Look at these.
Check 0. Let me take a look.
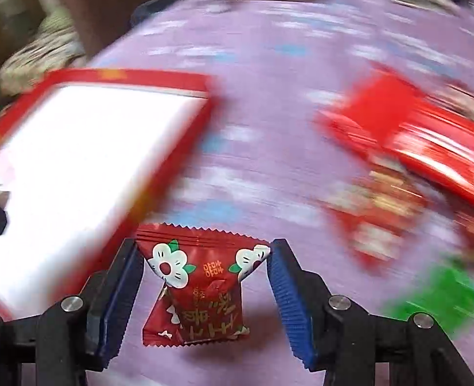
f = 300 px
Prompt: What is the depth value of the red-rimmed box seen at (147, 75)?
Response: 28.4 centimeters

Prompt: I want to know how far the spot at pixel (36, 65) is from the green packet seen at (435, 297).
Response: 219.1 centimeters

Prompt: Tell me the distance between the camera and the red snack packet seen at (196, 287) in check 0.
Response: 10.9 centimeters

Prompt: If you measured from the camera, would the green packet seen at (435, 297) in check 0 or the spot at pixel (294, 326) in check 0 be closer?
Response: the spot at pixel (294, 326) in check 0

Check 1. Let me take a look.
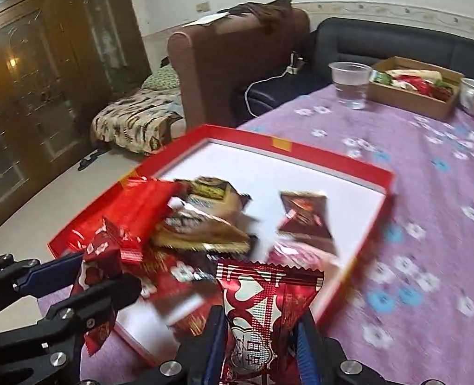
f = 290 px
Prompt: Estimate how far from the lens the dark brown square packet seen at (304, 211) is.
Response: 24.2 centimeters

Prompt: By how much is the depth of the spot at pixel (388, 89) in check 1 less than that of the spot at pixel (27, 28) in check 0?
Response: 175.3 centimeters

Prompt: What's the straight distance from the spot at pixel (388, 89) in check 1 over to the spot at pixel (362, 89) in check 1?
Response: 5.7 centimeters

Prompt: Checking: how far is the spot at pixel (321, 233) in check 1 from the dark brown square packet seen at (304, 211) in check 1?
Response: 3.0 centimeters

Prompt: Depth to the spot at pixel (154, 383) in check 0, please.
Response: 14.2 centimeters

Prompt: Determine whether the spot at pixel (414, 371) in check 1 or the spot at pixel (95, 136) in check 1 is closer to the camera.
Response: the spot at pixel (414, 371) in check 1

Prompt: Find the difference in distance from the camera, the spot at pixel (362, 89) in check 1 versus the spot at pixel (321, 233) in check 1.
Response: 22.0 centimeters

